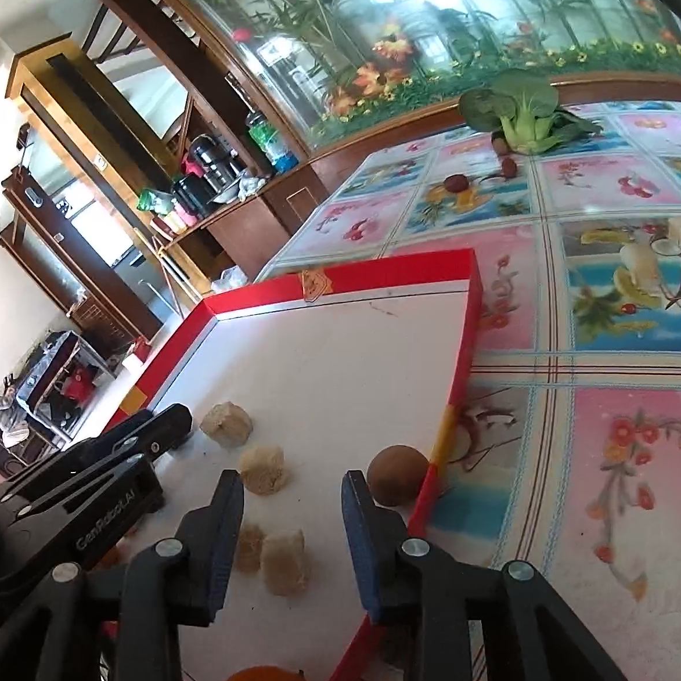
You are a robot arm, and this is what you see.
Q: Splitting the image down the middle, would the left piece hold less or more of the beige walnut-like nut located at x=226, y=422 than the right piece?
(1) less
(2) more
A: 2
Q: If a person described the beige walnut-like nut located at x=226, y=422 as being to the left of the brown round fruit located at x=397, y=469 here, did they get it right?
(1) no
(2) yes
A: 2
